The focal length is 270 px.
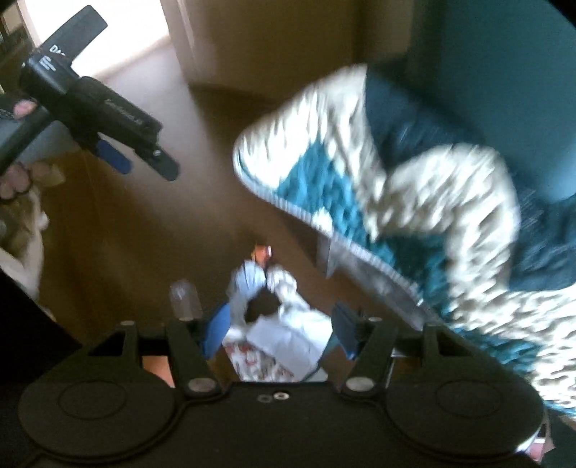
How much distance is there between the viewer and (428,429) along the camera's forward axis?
0.036 metres

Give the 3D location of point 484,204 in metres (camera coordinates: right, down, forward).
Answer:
(0.122, -0.023, 0.132)

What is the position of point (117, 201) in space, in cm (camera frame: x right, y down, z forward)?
(-50.7, -12.0, 67.6)

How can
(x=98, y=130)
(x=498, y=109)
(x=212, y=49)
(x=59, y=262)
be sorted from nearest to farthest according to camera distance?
(x=498, y=109), (x=98, y=130), (x=59, y=262), (x=212, y=49)

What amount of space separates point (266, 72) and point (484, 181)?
31.52 inches

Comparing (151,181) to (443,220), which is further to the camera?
(151,181)

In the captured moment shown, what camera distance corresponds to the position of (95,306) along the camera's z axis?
527 millimetres

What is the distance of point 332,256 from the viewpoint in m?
0.467

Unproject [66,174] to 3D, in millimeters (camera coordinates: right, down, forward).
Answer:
(-906, -276, 790)

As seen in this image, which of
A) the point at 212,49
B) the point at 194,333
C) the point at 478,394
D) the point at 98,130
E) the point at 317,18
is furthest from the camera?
the point at 212,49

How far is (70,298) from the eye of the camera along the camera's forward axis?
54.0cm

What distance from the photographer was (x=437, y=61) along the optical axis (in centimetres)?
12.8

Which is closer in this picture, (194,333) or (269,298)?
(194,333)

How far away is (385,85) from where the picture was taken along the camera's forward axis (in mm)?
176

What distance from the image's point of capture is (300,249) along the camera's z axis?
22.02 inches

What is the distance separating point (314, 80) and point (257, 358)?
72.1 cm

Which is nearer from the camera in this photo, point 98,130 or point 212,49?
point 98,130

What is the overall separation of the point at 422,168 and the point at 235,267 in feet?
1.479

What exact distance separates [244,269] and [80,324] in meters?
0.475

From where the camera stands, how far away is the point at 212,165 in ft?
2.282

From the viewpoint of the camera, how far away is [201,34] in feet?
2.263

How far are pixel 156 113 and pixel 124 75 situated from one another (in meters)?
0.824

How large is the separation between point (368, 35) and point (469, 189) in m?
0.658
